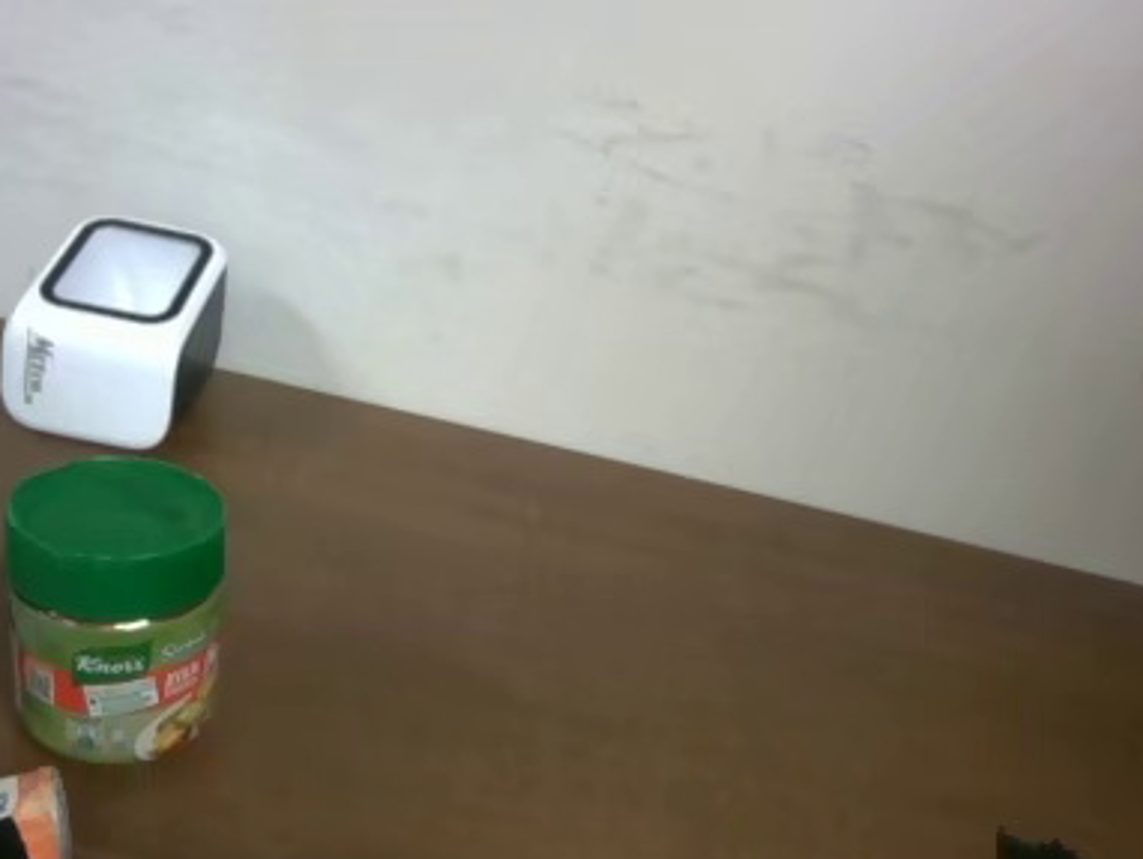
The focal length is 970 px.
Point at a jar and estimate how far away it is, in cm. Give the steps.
Pixel: (118, 519)
Edge pixels: (115, 459), (115, 761)
Size in the image = 761 - 459 = 302 px
Actual size: about 10.0 cm
Distance = focal length * actual size / size in the image = 970 * 10.0 / 302 = 32.1 cm
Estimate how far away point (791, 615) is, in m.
0.504
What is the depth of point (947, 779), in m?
0.411
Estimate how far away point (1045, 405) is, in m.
0.584
